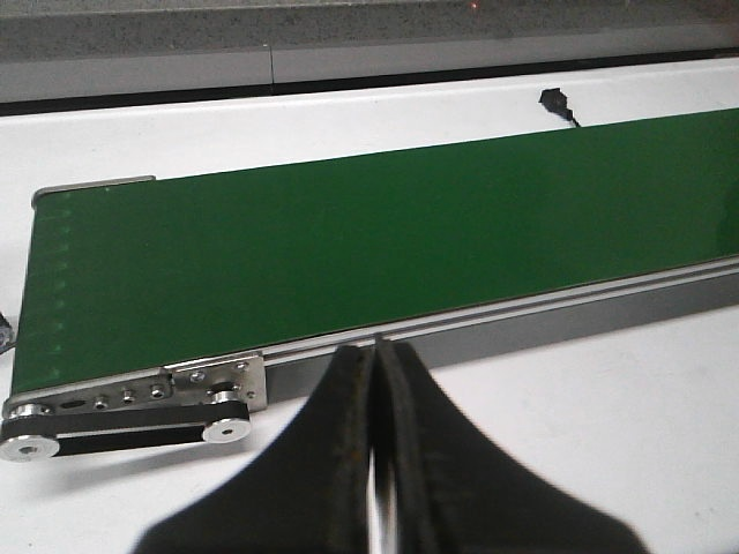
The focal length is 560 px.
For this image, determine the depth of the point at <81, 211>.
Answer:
I'd estimate 37.5 cm.
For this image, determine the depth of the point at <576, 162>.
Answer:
I'd estimate 44.0 cm.
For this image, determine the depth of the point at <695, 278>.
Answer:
I'd estimate 39.1 cm.
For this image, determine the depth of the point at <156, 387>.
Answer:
I'd estimate 30.7 cm.
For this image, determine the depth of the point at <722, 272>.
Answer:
I'd estimate 39.7 cm.
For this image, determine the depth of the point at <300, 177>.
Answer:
I'd estimate 41.0 cm.
